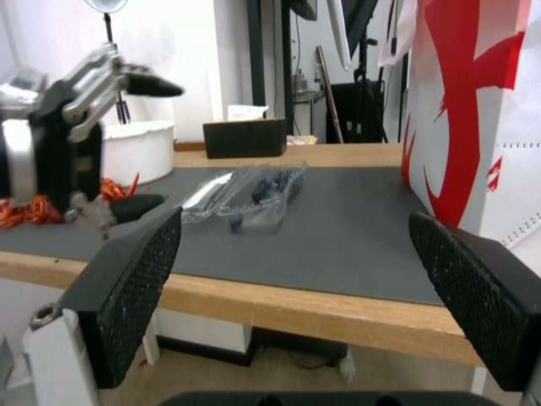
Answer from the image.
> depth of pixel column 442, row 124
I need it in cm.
30 cm.
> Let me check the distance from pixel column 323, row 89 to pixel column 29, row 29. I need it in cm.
200 cm.
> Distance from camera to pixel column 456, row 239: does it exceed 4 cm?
Yep.
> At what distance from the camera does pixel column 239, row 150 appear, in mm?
782 mm.
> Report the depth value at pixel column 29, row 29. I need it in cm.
103 cm.
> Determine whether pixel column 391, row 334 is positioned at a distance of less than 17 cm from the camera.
Nope.
